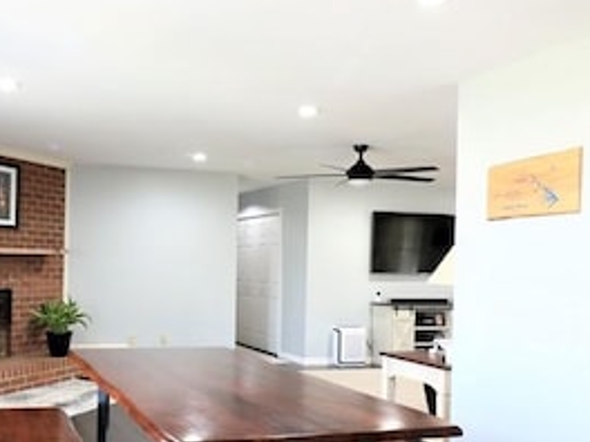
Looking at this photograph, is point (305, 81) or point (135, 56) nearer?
point (135, 56)

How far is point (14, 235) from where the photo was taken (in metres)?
6.13

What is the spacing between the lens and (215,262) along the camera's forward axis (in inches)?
309

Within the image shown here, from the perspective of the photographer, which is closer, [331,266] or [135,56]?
[135,56]

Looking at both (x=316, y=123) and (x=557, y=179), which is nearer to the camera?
(x=557, y=179)

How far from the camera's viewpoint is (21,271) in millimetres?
6203

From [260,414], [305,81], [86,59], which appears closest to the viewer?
[260,414]

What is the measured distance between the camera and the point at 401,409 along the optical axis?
2.51 m

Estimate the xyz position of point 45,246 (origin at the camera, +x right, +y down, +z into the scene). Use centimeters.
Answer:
(-259, 25, 652)

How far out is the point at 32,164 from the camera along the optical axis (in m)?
6.44

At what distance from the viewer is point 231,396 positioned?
2.51 metres

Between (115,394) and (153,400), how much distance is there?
0.78 feet

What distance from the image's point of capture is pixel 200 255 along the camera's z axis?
25.4 feet

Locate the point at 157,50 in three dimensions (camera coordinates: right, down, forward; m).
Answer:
(-0.70, -0.86, 3.34)

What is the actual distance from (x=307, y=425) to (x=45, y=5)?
77.2 inches

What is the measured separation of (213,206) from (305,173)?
1.12 meters

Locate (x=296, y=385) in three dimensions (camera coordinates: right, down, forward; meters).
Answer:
(-0.01, 0.70, 2.84)

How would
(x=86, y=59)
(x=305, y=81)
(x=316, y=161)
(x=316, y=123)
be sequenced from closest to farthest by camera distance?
(x=86, y=59)
(x=305, y=81)
(x=316, y=123)
(x=316, y=161)

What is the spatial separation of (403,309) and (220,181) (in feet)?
8.80

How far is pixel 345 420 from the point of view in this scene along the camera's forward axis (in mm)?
2256

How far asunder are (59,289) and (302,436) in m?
5.27

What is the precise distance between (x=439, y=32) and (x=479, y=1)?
0.35m

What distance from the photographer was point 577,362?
11.3ft
